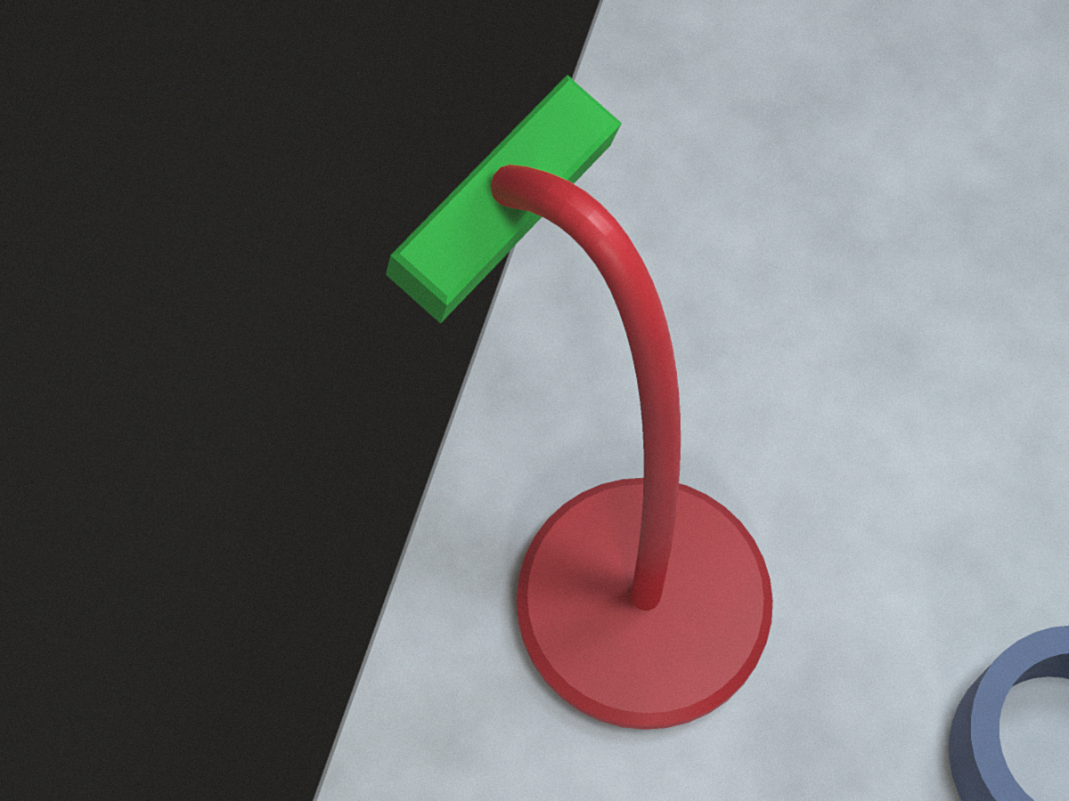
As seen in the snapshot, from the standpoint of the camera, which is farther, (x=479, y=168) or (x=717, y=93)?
(x=717, y=93)

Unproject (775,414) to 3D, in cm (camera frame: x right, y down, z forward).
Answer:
(12.0, 0.7, 100.4)

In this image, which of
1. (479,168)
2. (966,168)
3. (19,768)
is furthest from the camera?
(19,768)

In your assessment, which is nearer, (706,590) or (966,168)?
(706,590)

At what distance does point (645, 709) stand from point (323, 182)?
1.166 m

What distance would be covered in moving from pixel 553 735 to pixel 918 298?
0.292 m

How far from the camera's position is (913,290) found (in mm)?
1029

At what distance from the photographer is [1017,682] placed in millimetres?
950

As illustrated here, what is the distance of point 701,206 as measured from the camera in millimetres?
1045

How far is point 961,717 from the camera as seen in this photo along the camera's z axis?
92.7cm

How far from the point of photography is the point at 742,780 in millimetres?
939

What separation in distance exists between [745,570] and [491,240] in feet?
1.101

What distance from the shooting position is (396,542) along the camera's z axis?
6.162ft

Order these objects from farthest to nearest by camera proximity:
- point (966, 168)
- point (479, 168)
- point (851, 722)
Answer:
point (966, 168) > point (851, 722) > point (479, 168)

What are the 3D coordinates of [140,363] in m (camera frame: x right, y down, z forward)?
(-0.378, -0.035, 1.939)

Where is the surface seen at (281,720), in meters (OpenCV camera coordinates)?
(-0.227, 0.288, 1.818)

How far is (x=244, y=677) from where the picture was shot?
1.831 m

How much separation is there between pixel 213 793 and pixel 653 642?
37.22 inches

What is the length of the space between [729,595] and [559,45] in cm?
120.7

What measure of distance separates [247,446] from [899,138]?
0.985 meters

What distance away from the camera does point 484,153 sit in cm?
202.3

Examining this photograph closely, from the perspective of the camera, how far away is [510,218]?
0.674 metres

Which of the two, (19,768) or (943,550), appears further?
(19,768)
